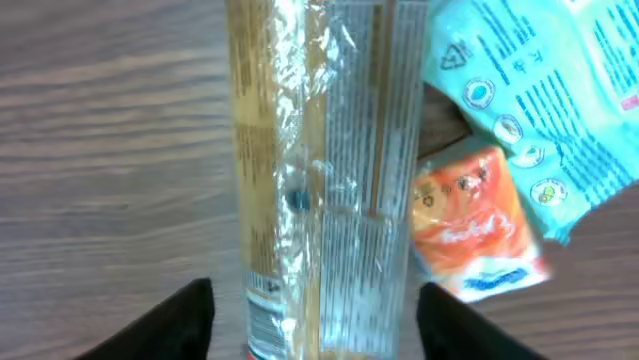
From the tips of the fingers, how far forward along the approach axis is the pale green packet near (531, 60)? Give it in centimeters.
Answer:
Roughly 5.9 centimeters.
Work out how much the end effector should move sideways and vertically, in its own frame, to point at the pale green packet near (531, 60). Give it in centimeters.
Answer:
Right by 8.2 centimeters, then up by 6.1 centimeters.
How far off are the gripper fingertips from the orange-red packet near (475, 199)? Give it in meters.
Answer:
Roughly 0.084 meters.
